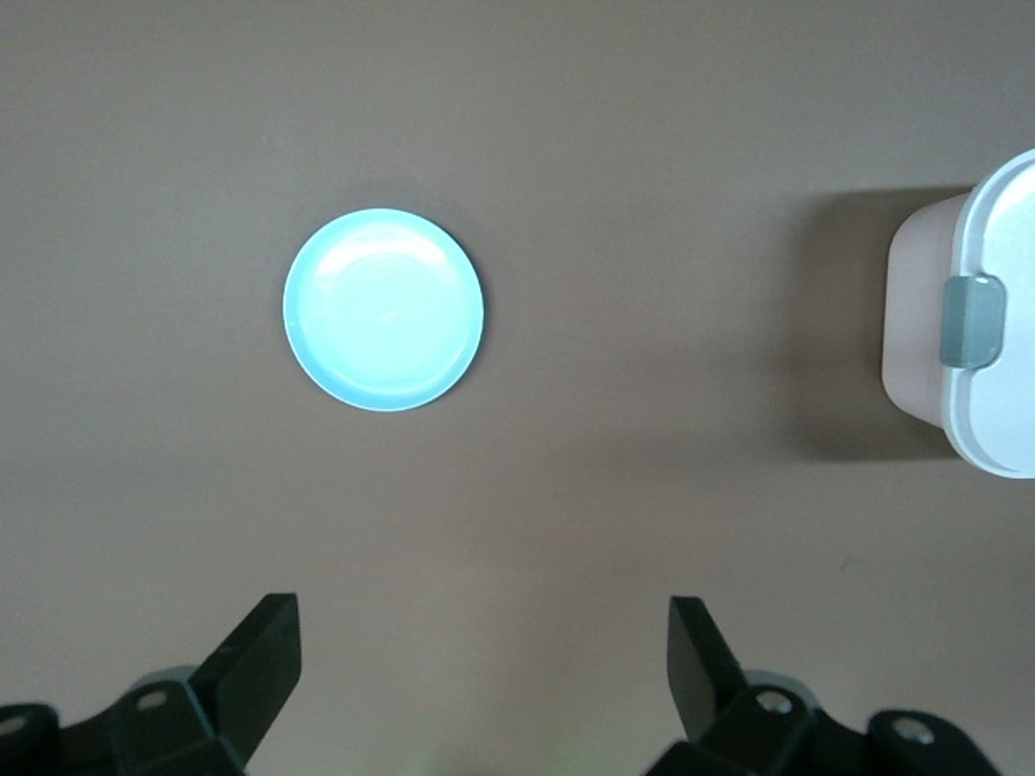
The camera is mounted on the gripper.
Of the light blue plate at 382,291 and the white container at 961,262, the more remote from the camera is the light blue plate.
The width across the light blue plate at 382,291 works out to 0.184 m.
